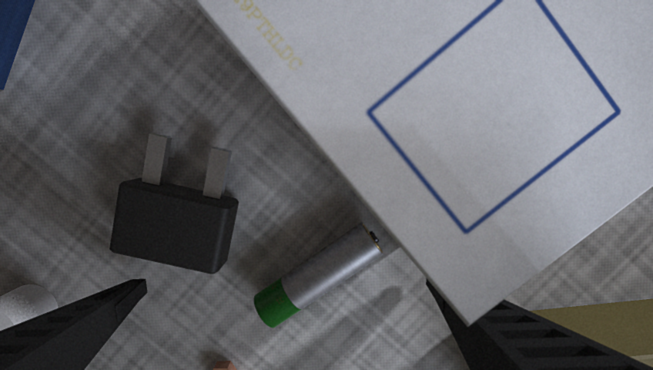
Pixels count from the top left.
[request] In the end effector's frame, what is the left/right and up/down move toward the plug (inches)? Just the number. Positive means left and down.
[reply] (+1.4, -1.1)
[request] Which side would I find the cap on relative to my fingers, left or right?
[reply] left
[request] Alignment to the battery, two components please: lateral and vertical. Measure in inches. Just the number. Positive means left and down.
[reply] (-0.5, -0.2)
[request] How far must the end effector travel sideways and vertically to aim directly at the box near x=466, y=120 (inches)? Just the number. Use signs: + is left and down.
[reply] (-1.7, -2.4)
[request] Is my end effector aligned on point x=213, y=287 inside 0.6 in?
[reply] No
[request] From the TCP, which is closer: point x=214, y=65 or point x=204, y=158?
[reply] point x=204, y=158
